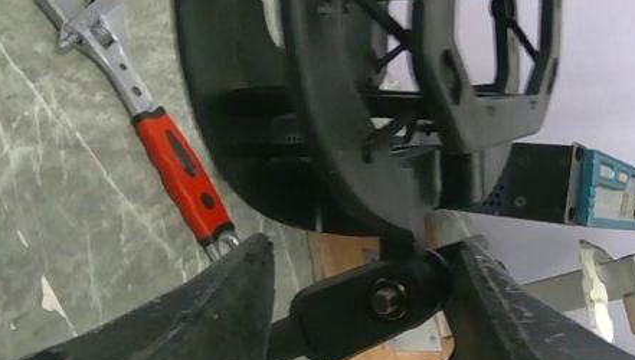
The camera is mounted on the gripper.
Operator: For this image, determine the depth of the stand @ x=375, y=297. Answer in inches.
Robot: about 5.9 in
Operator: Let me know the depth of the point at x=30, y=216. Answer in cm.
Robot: about 38.8 cm
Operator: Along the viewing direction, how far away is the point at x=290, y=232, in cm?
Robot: about 56.2 cm
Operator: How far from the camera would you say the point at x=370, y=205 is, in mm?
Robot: about 123 mm
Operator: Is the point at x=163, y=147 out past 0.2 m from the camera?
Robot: yes
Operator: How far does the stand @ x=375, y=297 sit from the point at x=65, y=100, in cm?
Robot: about 35.4 cm
